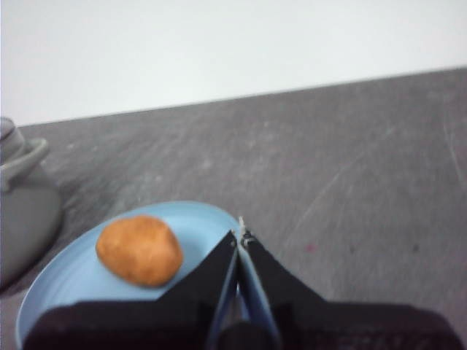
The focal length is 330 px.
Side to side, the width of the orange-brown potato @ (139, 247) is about fifty-seven millimetres.
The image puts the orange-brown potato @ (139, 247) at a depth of two hundred seventy-three millimetres.
